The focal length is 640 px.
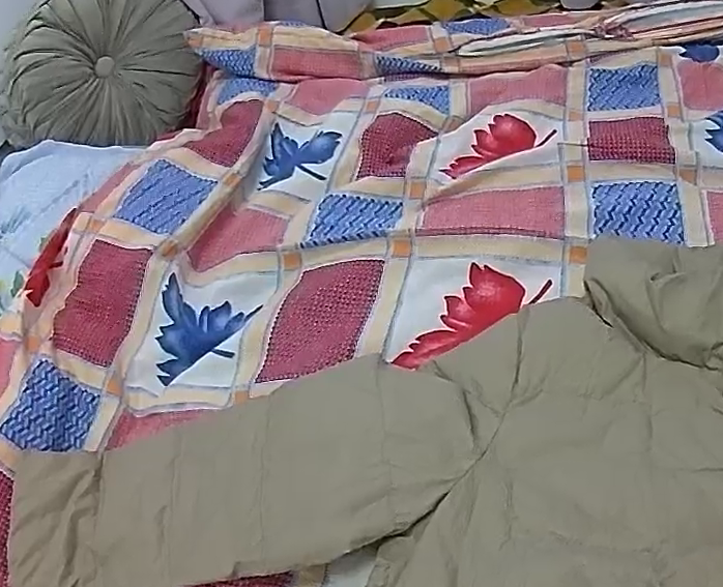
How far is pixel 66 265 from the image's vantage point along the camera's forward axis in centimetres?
71.3

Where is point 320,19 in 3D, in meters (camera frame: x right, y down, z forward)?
(-0.113, -0.553, 1.207)

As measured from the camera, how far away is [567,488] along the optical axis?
0.402m

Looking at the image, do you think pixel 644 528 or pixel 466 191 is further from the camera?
pixel 466 191

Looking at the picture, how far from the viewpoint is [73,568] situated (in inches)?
19.81

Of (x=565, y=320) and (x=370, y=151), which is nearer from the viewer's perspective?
(x=565, y=320)

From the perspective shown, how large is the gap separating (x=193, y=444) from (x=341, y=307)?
0.191m

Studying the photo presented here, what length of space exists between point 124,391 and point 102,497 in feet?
0.405

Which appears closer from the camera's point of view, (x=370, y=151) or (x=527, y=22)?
(x=370, y=151)

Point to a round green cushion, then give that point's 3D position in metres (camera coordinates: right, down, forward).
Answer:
[102,62], at (-0.457, -0.411, 0.982)

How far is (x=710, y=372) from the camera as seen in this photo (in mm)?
450

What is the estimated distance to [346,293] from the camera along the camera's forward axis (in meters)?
0.638

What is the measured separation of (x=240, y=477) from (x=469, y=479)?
0.190m

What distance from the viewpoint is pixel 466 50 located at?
0.882 metres

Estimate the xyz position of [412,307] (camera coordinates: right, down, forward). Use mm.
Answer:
(48, 14, 606)

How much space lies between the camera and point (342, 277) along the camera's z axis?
65.2 centimetres

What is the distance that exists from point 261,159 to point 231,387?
1.165 ft

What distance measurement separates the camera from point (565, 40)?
0.845m
